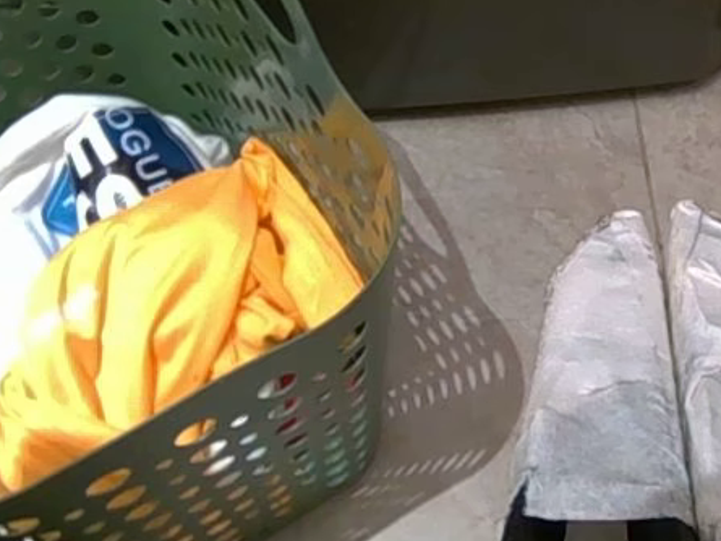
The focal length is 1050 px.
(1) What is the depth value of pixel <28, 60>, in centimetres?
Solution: Roughly 76 centimetres from the viewpoint.
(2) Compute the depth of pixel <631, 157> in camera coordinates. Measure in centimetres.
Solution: Around 86 centimetres.
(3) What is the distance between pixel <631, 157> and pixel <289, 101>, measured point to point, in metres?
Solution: roughly 0.35 metres
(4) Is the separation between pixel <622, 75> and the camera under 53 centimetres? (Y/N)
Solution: N
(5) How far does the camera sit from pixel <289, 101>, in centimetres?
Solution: 62 centimetres, roughly.
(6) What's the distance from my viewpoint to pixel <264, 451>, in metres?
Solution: Roughly 0.58 metres from the viewpoint.
